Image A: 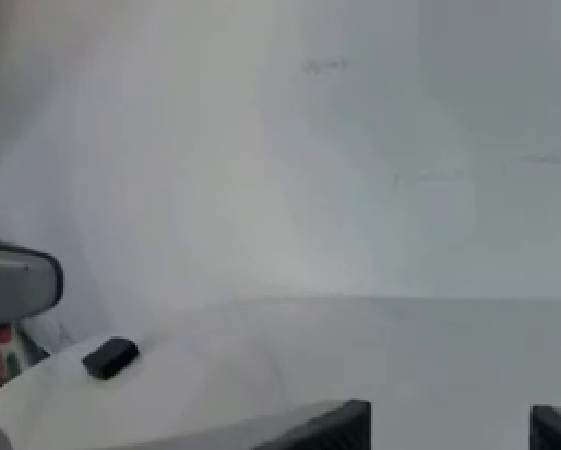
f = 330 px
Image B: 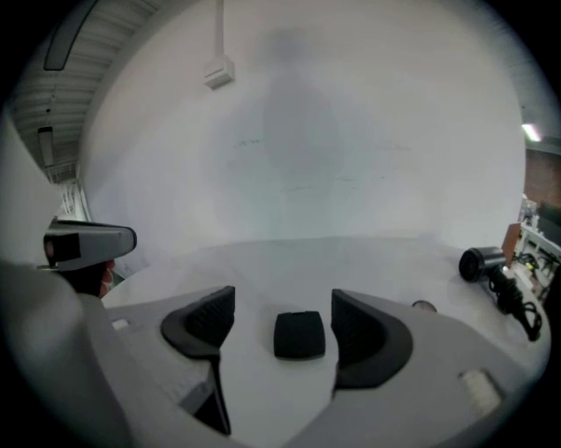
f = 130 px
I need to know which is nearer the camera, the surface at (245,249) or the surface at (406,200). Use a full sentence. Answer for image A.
Of the surface at (245,249) and the surface at (406,200), the camera is closer to the surface at (406,200).
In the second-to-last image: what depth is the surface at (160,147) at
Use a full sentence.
The distance from the camera to the surface at (160,147) is 67.9 centimeters.
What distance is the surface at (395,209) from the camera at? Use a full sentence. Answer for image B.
The distance between the lens and the surface at (395,209) is 33.1 centimeters.
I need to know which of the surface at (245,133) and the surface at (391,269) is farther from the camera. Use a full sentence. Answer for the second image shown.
Of the surface at (245,133) and the surface at (391,269), the camera is farther from the surface at (245,133).
